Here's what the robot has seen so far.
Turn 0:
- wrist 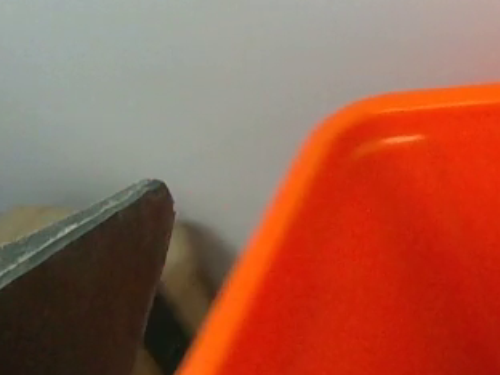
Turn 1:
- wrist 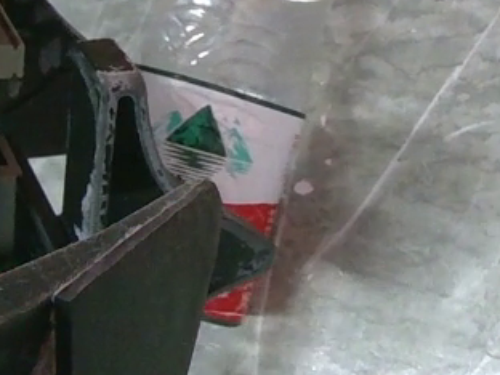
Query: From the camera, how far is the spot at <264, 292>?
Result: 292 mm
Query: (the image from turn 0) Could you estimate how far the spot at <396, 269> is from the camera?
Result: 421 mm
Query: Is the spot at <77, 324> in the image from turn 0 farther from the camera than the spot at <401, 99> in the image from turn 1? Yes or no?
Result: no
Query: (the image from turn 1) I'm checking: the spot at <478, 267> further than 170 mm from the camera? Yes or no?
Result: yes
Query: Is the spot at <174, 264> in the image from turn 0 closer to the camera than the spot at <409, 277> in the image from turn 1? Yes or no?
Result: no
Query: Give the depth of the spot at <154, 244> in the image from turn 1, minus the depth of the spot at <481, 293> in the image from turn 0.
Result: -318 mm
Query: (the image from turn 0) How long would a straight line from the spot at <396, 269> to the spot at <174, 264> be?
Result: 333 mm
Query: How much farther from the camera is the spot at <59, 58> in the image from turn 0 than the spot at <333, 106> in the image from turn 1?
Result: 361 mm
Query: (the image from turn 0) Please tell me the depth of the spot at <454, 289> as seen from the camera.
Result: 440 mm
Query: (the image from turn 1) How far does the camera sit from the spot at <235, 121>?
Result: 253 mm
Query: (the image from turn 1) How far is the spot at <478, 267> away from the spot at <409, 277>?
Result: 27 mm
